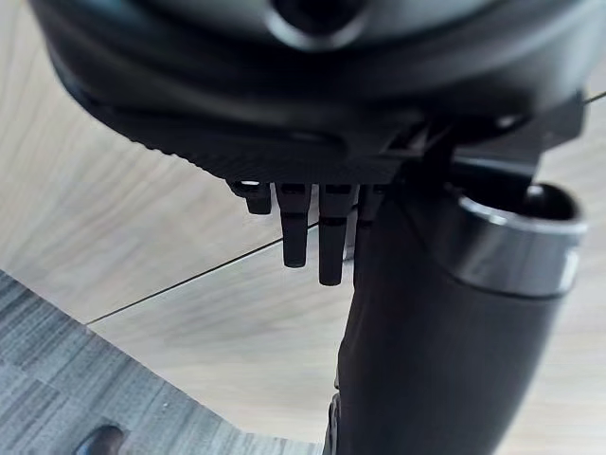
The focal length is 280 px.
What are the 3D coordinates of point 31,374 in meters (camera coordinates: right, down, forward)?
(-0.512, 0.244, 0.500)

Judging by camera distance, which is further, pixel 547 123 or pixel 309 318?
pixel 309 318

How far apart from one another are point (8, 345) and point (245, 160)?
27.66 inches

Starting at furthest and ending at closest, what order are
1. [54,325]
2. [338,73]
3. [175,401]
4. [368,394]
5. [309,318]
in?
[175,401] > [54,325] > [309,318] > [368,394] > [338,73]

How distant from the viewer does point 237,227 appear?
0.230 metres

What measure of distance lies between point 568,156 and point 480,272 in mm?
157

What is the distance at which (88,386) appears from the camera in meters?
0.563

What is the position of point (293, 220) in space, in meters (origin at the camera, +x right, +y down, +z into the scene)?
(-0.011, -0.011, 0.151)

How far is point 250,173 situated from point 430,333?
0.052 metres

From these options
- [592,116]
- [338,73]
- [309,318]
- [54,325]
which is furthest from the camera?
[54,325]

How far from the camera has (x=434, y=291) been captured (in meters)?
0.049

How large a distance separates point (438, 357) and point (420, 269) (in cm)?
1.6

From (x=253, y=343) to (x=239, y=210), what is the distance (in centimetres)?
22.1

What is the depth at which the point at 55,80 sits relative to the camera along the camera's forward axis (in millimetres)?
184

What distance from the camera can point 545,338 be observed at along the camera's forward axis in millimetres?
48

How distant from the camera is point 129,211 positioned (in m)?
0.252

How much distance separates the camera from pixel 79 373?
555 millimetres

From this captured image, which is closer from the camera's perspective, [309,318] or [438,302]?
[438,302]

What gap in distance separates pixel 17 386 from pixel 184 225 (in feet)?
1.790

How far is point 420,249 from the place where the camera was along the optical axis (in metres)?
0.051

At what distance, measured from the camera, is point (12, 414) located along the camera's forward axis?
468mm

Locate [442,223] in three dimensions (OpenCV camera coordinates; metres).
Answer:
(0.021, -0.003, 0.047)

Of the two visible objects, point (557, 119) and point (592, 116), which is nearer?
point (557, 119)
